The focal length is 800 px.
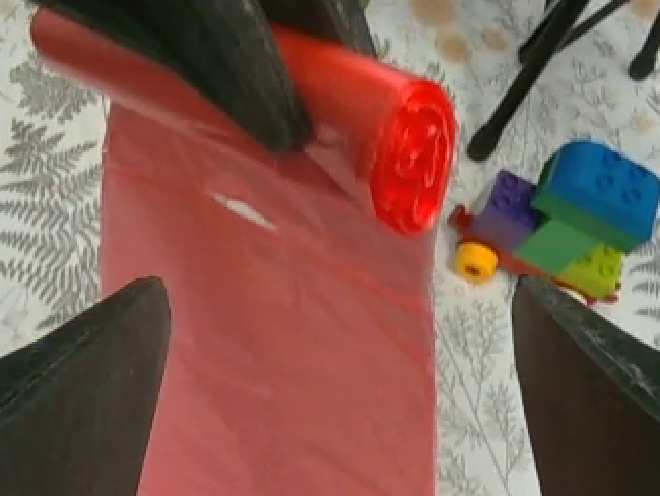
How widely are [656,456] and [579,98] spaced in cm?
57.0

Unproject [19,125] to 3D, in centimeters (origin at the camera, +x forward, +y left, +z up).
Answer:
(50.3, 19.6, 7.8)

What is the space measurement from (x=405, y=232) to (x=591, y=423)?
5.1 centimetres

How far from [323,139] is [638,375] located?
67 millimetres

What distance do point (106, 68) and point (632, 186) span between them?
0.326 metres

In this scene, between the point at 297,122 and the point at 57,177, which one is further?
the point at 57,177

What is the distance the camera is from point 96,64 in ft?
0.596

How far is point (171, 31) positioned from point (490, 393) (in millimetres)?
396

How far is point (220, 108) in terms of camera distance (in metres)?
0.149

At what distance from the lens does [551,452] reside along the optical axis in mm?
128

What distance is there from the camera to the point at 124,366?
0.124 metres

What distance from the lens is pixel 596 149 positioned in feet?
1.407

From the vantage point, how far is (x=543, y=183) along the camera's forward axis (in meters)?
0.445

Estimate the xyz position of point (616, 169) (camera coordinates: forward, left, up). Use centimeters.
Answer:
(42.6, -15.5, 4.2)

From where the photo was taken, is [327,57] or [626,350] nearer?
[626,350]

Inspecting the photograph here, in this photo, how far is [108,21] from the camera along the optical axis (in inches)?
5.77

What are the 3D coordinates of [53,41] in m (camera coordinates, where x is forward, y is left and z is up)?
(0.191, 0.067, 0.050)

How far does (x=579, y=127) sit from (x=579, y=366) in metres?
0.525

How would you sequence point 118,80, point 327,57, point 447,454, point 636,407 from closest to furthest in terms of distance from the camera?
1. point 636,407
2. point 327,57
3. point 118,80
4. point 447,454

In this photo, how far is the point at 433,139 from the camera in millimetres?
135

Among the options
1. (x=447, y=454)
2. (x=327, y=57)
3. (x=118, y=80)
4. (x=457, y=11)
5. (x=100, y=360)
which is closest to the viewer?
(x=100, y=360)

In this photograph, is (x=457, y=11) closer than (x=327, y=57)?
No

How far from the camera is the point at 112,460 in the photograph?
120 mm
